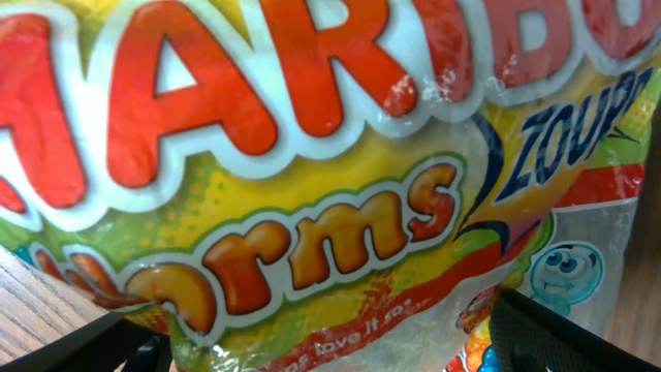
Estimate the distance between the fingertips and the Haribo bag at 292,163. about 60 millimeters
